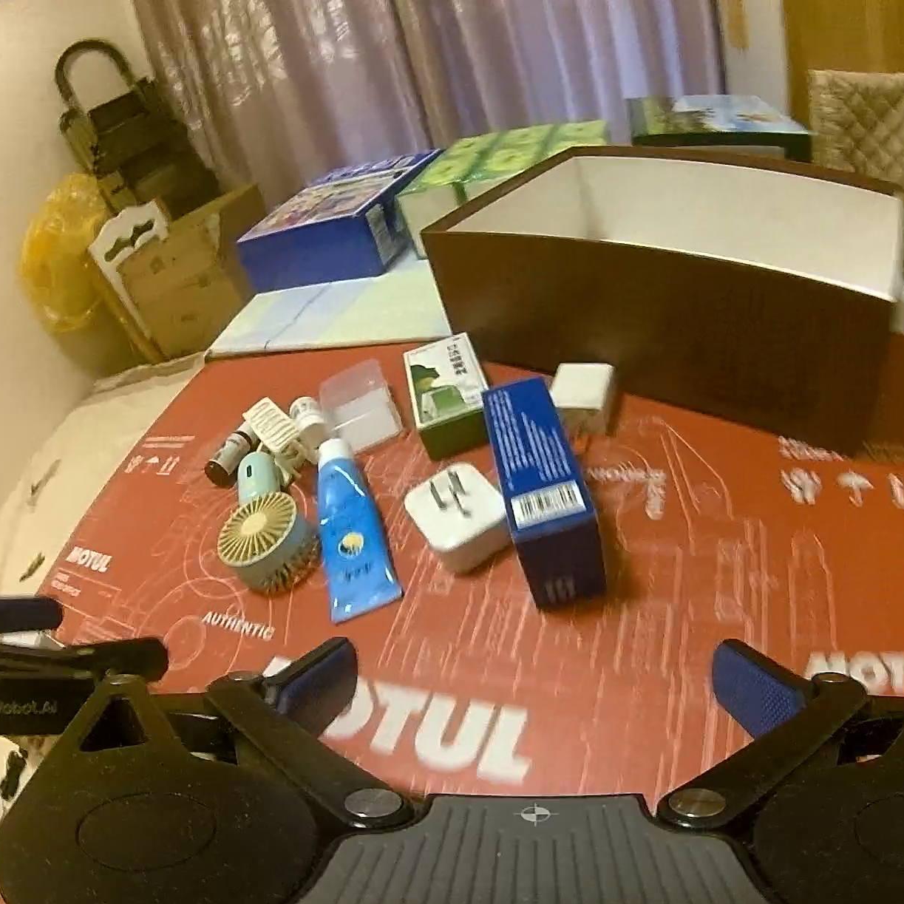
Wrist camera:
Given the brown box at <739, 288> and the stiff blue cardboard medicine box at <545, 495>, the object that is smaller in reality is the stiff blue cardboard medicine box.
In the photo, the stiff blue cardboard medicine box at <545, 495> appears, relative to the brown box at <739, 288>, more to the left.
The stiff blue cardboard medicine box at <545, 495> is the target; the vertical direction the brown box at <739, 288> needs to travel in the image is down.
